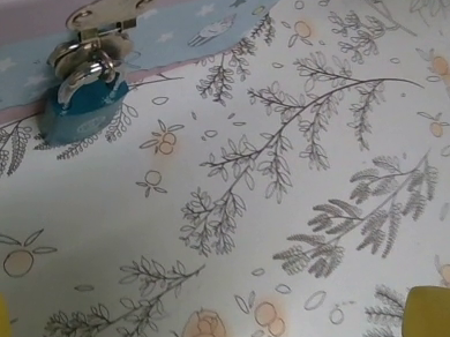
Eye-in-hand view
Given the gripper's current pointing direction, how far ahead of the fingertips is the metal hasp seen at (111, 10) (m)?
Depth-wise, along the approach, the metal hasp seen at (111, 10) lies in front of the fingers by 0.034 metres.
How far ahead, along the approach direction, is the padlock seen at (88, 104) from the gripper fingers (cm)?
Measured along the approach axis, the fingertips are short of the padlock seen at (88, 104) by 5.3 centimetres.
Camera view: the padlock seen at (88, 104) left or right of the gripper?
In this image, the padlock seen at (88, 104) sits on the gripper's left.
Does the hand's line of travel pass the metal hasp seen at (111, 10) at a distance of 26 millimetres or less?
no
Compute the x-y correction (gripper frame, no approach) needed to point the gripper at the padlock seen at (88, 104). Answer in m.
Aligning the claw with the padlock seen at (88, 104) in the gripper's own frame takes 0.034 metres to the left and 0.025 metres up.
